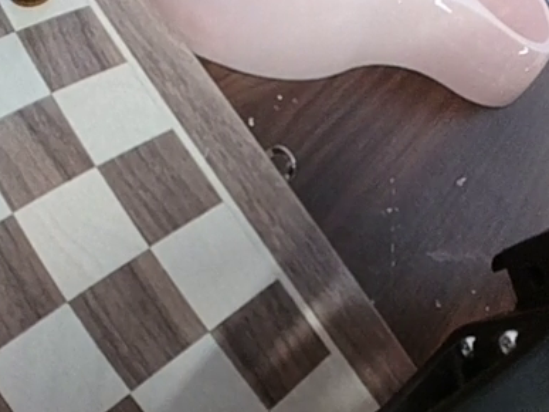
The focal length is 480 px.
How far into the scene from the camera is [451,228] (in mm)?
234

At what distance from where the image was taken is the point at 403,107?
0.252m

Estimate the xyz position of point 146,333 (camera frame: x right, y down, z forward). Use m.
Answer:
(-0.037, 0.035, 0.129)

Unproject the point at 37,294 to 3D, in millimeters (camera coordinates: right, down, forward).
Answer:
(-66, 23, 119)

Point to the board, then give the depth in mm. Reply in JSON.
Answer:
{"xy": [46, 284], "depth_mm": 121}

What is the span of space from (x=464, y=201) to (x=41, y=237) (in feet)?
0.686

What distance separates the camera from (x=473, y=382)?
0.089 metres

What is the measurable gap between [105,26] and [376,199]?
0.454ft

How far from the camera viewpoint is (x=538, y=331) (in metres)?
0.090

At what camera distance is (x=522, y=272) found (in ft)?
0.454

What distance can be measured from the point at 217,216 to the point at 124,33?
0.078 metres

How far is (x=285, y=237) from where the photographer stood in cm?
16.1

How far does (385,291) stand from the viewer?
20.1cm

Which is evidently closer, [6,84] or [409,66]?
[6,84]

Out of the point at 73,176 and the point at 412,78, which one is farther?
the point at 412,78

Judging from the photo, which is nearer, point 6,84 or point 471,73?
point 6,84

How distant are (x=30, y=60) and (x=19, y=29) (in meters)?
0.015

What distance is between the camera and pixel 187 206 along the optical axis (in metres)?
0.149
